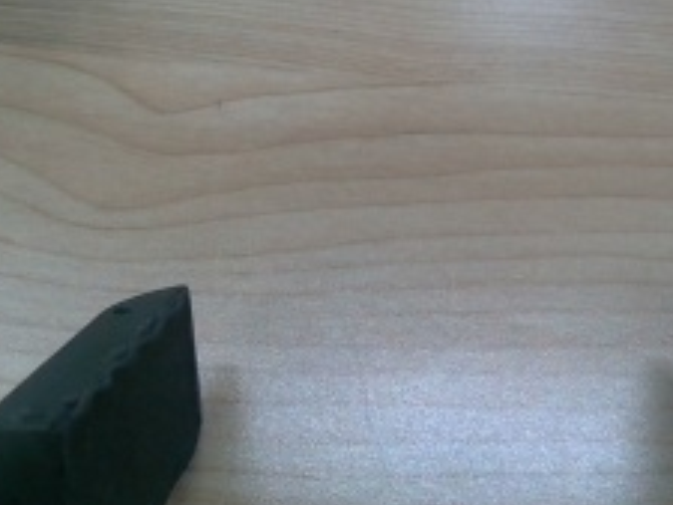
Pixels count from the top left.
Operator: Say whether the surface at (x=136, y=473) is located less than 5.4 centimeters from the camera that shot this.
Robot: no
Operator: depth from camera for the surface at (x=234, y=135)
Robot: ~13.7 centimeters
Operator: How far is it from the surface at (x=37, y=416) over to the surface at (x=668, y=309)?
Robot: ~9.9 centimeters
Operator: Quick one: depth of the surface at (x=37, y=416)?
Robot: ~6.4 centimeters
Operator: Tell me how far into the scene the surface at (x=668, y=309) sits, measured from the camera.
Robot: ~11.0 centimeters
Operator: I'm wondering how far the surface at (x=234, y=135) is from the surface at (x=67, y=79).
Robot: ~4.1 centimeters
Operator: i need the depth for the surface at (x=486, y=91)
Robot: ~13.9 centimeters
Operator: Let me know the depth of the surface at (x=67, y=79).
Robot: ~14.9 centimeters
